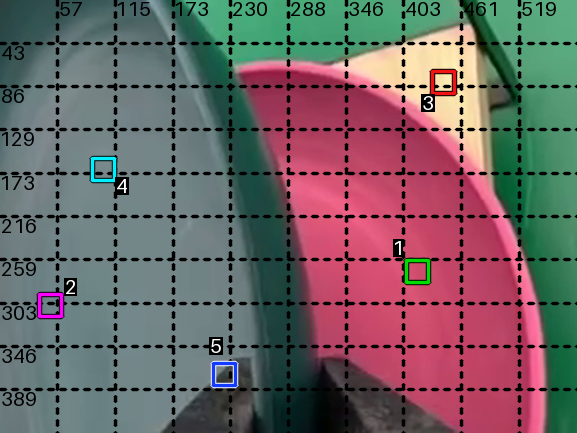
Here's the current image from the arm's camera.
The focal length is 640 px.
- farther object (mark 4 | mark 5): Mark 4
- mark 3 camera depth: 17.3 centimetres
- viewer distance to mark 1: 17.1 centimetres
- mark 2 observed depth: 19.1 centimetres
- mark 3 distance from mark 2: 13.0 centimetres
